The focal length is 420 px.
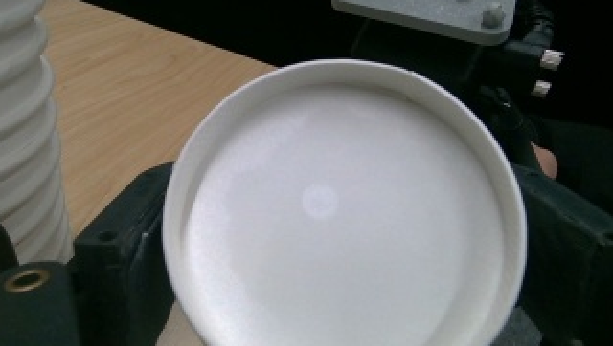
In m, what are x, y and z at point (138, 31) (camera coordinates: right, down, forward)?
(-0.212, -0.180, 0.510)

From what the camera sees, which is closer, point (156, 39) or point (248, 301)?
point (248, 301)

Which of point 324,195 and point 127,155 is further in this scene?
point 127,155

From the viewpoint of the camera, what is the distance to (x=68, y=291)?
6.0 centimetres

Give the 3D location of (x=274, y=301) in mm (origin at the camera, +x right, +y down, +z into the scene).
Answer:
(-5, 22, 70)

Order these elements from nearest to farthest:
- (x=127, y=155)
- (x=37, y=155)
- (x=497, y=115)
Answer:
(x=37, y=155) < (x=497, y=115) < (x=127, y=155)

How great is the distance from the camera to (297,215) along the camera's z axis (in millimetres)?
75

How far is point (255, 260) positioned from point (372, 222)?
0.85 inches

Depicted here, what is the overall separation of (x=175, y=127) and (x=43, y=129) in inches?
9.53

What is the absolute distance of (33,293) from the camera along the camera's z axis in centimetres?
5.9

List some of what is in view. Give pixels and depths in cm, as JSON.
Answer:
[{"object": "cup", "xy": [345, 241], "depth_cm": 7.4}]

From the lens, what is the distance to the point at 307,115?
0.08 meters

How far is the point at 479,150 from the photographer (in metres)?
0.07

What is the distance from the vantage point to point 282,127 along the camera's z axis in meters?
0.08

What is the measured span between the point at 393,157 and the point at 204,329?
4.4cm

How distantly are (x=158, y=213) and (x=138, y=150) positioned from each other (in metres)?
0.27

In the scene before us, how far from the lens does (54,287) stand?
0.199ft

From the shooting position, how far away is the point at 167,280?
0.267 ft
